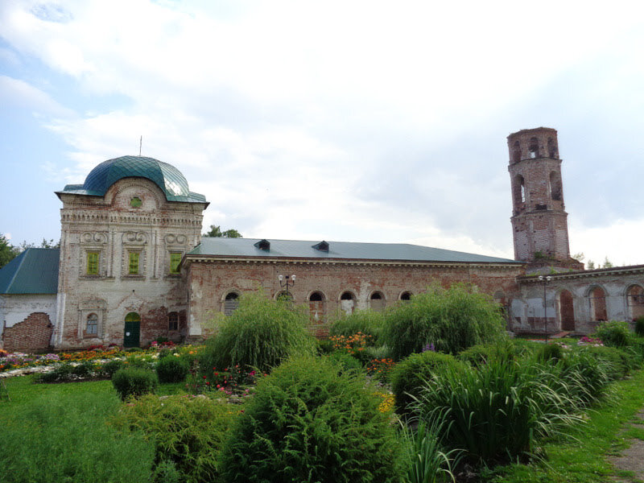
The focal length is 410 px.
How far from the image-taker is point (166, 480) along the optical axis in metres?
4.27

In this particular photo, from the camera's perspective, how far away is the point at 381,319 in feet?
56.5

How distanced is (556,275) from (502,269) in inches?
128

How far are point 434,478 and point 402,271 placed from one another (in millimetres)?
21612

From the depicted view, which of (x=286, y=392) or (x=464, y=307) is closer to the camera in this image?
(x=286, y=392)

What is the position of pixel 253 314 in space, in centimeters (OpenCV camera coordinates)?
(-194, 206, 1145)

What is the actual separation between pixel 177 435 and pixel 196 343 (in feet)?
57.5

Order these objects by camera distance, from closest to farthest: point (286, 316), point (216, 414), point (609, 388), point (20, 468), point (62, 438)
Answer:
point (20, 468) < point (62, 438) < point (216, 414) < point (609, 388) < point (286, 316)

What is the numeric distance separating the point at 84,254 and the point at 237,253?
9.19 meters

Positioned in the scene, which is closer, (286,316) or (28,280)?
(286,316)

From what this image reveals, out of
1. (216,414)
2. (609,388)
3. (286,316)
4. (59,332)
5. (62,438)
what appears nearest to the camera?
(62,438)

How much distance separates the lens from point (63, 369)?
13375mm

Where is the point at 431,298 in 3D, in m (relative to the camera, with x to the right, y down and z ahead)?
(3.61, 1.86, 13.30)

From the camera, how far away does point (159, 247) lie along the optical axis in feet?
82.0

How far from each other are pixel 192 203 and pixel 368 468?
78.1 ft

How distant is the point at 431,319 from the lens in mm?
12094

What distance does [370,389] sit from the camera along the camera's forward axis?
4.57 metres

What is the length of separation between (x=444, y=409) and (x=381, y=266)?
19598 millimetres

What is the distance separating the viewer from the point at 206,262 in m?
22.4

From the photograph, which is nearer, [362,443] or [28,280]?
[362,443]

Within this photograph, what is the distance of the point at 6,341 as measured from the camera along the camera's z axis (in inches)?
898

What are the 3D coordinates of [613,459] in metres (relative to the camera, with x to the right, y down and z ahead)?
(4.00, 2.99, 5.57)

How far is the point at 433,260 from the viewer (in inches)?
1037
